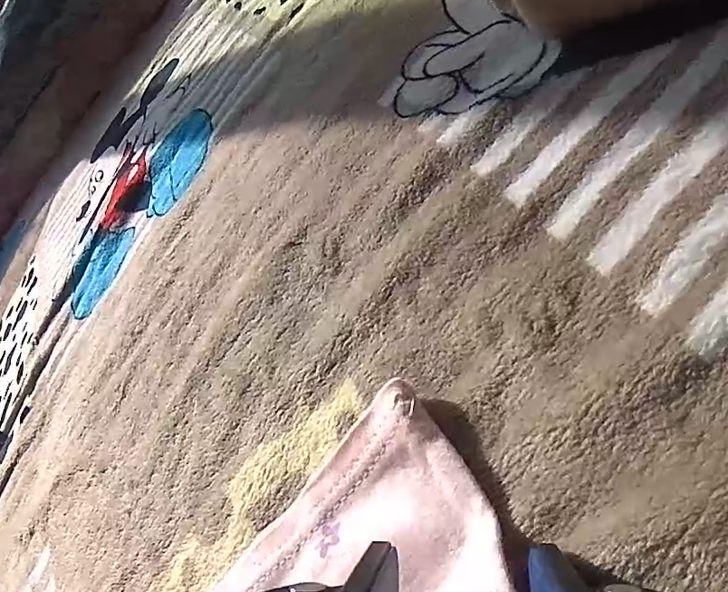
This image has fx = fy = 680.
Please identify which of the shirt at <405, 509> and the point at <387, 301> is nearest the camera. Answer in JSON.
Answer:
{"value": "shirt at <405, 509>"}
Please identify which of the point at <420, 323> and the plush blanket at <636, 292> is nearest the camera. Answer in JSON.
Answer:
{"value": "plush blanket at <636, 292>"}
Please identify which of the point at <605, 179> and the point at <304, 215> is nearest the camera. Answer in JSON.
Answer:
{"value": "point at <605, 179>"}
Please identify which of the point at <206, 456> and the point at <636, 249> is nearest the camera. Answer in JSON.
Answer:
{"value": "point at <636, 249>"}
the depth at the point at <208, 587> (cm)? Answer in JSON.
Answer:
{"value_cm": 23.3}
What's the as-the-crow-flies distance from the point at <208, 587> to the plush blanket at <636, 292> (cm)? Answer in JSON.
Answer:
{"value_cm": 18.3}
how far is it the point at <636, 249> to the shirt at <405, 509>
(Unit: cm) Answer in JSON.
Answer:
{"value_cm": 9.7}
